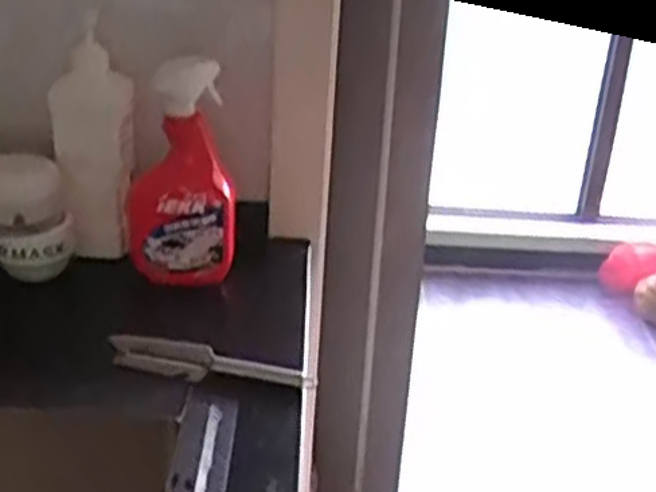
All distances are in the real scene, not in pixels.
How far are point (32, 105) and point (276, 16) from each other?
0.910 ft

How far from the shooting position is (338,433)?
5.159 ft

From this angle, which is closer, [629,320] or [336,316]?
[336,316]

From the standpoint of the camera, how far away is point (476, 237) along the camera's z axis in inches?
81.76

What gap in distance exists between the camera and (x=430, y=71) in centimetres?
124.4

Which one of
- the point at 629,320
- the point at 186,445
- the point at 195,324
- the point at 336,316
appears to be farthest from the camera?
the point at 629,320

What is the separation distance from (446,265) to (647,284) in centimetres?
46.5

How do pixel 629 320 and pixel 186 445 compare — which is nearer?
pixel 186 445

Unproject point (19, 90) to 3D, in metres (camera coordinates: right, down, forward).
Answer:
(-0.334, -0.168, 1.002)

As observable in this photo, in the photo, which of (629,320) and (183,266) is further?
(629,320)

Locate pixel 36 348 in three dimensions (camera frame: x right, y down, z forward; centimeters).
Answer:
(-31.9, 11.3, 101.5)

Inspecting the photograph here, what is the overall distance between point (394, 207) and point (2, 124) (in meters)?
0.630

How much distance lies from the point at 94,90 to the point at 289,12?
0.223 meters

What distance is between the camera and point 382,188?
57.38 inches

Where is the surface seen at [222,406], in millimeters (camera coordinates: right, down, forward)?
(-95, 145, 837)

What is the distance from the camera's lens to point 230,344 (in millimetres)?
1057

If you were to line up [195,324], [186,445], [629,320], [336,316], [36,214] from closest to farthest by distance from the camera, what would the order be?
[186,445] → [36,214] → [195,324] → [336,316] → [629,320]

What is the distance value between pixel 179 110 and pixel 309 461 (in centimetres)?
79.5

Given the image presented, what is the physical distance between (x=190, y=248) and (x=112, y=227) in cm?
10.5

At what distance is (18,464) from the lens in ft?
2.789

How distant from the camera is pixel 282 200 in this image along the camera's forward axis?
1.116 metres

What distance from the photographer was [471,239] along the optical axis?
2.079 metres

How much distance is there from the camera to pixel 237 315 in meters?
1.050
